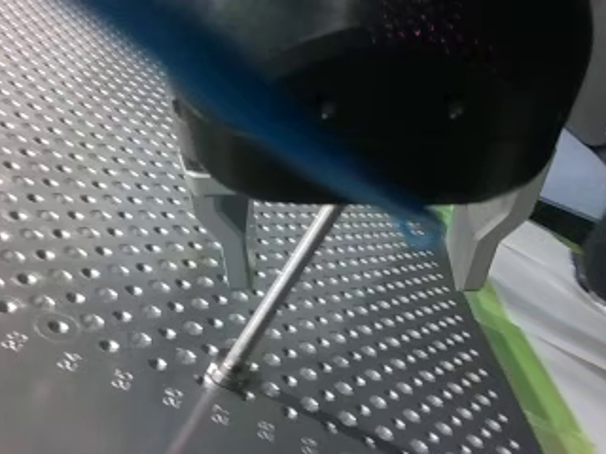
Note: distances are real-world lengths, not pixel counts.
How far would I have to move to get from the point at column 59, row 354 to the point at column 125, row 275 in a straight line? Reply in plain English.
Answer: The point at column 125, row 275 lies at a distance from the point at column 59, row 354 of about 6.4 cm.
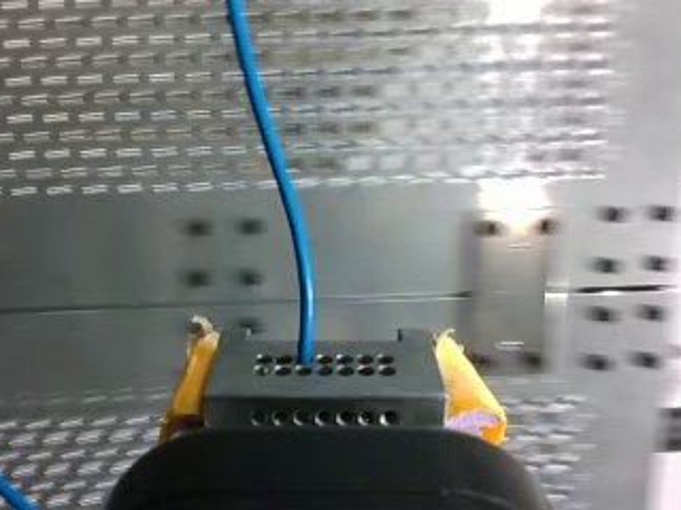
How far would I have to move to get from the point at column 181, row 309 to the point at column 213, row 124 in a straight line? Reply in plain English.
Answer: The point at column 213, row 124 lies at a distance from the point at column 181, row 309 of about 10.9 cm.
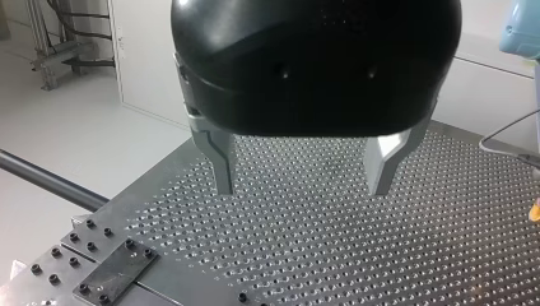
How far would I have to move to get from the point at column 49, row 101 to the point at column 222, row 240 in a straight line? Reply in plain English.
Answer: The point at column 222, row 240 lies at a distance from the point at column 49, row 101 of about 187.6 cm.
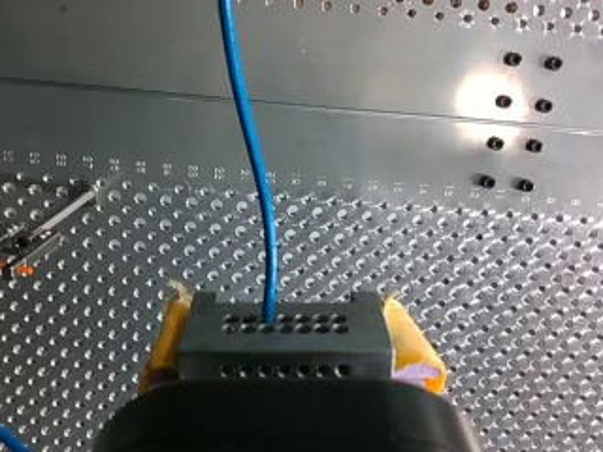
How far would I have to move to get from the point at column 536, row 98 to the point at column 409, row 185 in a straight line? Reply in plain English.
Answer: The point at column 409, row 185 lies at a distance from the point at column 536, row 98 of about 11.0 cm.
